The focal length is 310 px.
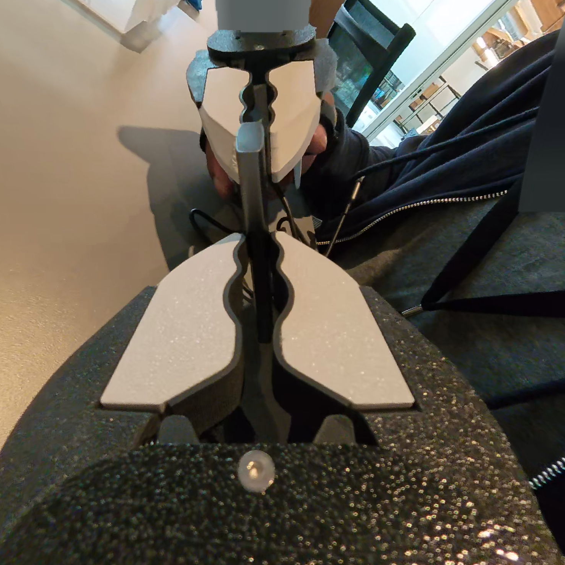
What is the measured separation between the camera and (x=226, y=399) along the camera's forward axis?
2.89 inches

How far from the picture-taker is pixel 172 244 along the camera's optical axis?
200 mm

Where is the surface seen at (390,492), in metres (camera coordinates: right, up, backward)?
(0.016, -0.031, -0.050)

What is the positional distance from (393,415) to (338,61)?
1274 millimetres

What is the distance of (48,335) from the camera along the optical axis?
12.7cm

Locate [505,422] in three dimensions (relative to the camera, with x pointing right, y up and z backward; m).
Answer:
(0.121, -0.075, -0.185)

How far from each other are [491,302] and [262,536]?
8.60 inches

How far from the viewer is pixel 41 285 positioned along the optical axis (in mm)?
134

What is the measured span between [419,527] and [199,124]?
1.136 feet

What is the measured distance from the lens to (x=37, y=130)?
6.78 inches

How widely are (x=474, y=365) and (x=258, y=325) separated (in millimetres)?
147

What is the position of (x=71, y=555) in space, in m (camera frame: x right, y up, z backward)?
(-0.028, -0.036, -0.041)

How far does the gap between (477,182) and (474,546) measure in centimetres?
29.5

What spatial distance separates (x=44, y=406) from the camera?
0.197 ft

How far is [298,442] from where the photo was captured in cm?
18.8

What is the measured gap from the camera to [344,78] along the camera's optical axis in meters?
1.007

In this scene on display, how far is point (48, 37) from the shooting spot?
0.218 m

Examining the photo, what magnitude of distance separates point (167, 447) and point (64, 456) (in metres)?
0.019
